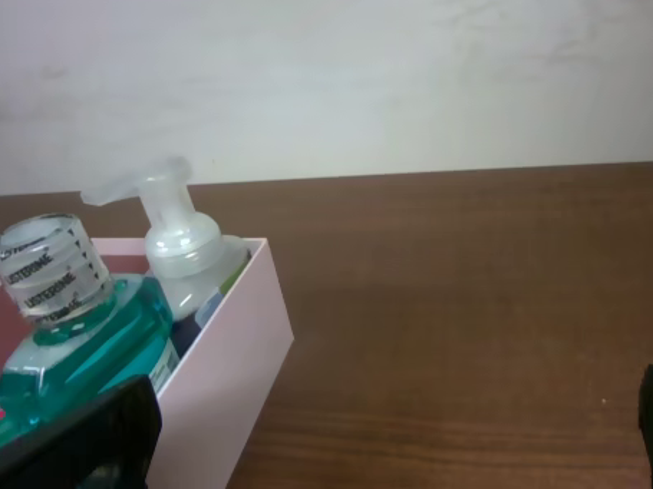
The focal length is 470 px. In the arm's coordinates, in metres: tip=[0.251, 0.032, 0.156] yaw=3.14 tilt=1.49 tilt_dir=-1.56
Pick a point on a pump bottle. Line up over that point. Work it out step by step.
Pump bottle: pixel (178, 245)
Going straight down, the gripper lands: below the image
Error right in the image ≈ -0.117 m
Error up in the image ≈ 0.152 m
Image right, in the arm's axes = (cos(yaw), sin(yaw)) = (cos(3.14), sin(3.14)) = (-1.000, 0.002)
Image up, in the arm's axes = (-sin(yaw), cos(yaw)) = (-0.002, -1.000)
Move = error right × image right + error up × image up = -0.117 × (-1.000, 0.002) + 0.152 × (-0.002, -1.000) = (0.117, -0.152) m
Goal = tip + move = (0.251, 0.032) + (0.117, -0.152) = (0.368, -0.120) m
Distance to move = √(0.117² + (-0.152)²) = 0.192 m
Already lined up (within 0.02 m)? 0.192 ≥ 0.02, so no
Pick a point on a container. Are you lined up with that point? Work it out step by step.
Container: pixel (236, 353)
Going straight down, the gripper lands: below the image
Error right in the image ≈ -0.098 m
Error up in the image ≈ 0.138 m
Image right, in the arm's axes = (cos(yaw), sin(yaw)) = (cos(3.14), sin(3.14)) = (-1.000, 0.002)
Image up, in the arm's axes = (-sin(yaw), cos(yaw)) = (-0.002, -1.000)
Move = error right × image right + error up × image up = -0.098 × (-1.000, 0.002) + 0.138 × (-0.002, -1.000) = (0.098, -0.138) m
Goal = tip + move = (0.251, 0.032) + (0.098, -0.138) = (0.349, -0.106) m
Distance to move = √(0.098² + (-0.138)²) = 0.169 m
Lined up (within 0.02 m)? 0.169 ≥ 0.02, so no
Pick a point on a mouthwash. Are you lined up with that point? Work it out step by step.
Mouthwash: pixel (69, 317)
Going straight down, the gripper lands: below the image
Error right in the image ≈ -0.123 m
Error up in the image ≈ 0.072 m
Image right, in the arm's axes = (cos(yaw), sin(yaw)) = (cos(3.14), sin(3.14)) = (-1.000, 0.002)
Image up, in the arm's axes = (-sin(yaw), cos(yaw)) = (-0.002, -1.000)
Move = error right × image right + error up × image up = -0.123 × (-1.000, 0.002) + 0.072 × (-0.002, -1.000) = (0.123, -0.072) m
Goal = tip + move = (0.251, 0.032) + (0.123, -0.072) = (0.374, -0.040) m
Distance to move = √(0.123² + (-0.072)²) = 0.143 m
Lined up (within 0.02 m)? 0.143 ≥ 0.02, so no
